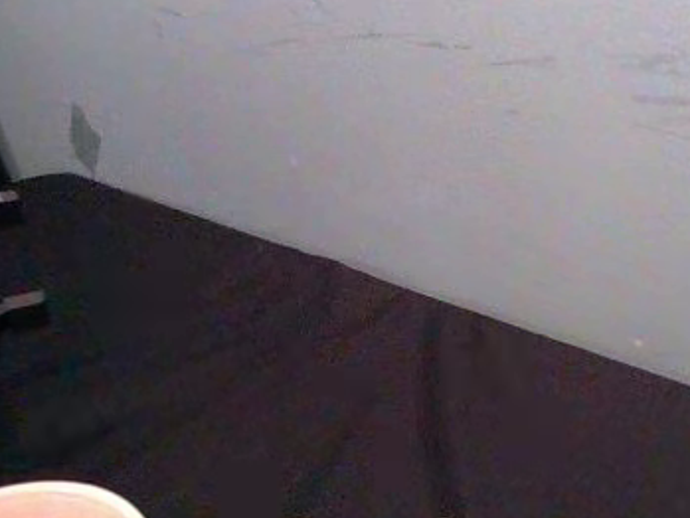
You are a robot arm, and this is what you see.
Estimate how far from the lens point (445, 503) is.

37.0 cm

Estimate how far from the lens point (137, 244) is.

69.9 cm

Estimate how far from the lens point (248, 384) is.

48.6 cm

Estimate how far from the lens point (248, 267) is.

62.6 cm

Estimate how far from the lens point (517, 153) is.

45.5 cm

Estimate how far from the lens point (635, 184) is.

40.7 cm

